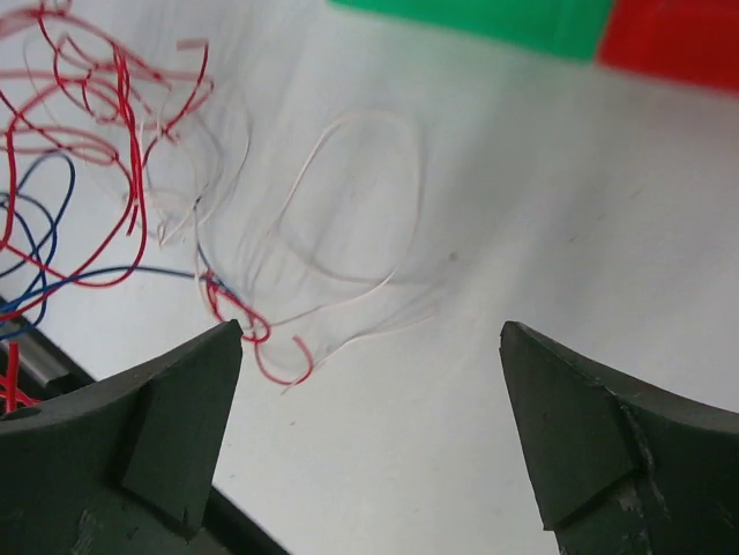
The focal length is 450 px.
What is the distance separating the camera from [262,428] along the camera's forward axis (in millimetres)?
317

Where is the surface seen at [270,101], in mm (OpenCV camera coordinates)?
(-58, -103, 270)

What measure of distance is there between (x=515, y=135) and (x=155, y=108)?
239 millimetres

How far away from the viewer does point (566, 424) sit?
0.10m

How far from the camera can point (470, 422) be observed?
0.25 metres

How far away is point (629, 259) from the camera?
8.03 inches

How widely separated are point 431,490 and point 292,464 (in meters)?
0.10

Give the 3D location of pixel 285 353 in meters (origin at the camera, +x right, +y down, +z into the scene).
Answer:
(-0.054, 0.052, 0.297)

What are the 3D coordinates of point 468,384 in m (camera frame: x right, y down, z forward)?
(0.056, 0.061, 0.247)

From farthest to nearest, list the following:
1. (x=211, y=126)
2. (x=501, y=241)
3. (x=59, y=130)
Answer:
1. (x=59, y=130)
2. (x=211, y=126)
3. (x=501, y=241)

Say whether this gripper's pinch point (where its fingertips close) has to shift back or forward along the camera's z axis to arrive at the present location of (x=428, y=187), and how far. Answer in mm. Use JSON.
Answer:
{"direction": "forward", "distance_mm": 89}

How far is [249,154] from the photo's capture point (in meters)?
0.28

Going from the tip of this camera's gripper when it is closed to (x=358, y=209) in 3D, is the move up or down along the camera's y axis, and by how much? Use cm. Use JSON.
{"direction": "up", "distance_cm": 5.3}

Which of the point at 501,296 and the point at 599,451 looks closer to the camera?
the point at 599,451

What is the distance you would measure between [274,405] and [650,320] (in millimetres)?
231

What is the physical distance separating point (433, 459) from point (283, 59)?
250mm

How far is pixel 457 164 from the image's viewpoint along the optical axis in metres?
0.23

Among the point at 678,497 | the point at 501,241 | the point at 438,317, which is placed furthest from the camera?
the point at 438,317

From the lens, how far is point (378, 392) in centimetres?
27.2

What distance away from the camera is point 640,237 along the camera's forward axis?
20.1 centimetres

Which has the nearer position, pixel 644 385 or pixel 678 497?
pixel 678 497

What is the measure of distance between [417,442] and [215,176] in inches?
8.32

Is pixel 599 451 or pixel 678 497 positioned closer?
pixel 678 497

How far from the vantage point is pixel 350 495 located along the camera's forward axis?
294mm

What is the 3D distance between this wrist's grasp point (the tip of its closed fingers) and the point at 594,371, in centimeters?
7.4

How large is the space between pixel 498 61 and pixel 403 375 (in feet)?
0.57

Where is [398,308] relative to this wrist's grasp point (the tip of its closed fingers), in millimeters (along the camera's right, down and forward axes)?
(19, 3, 108)
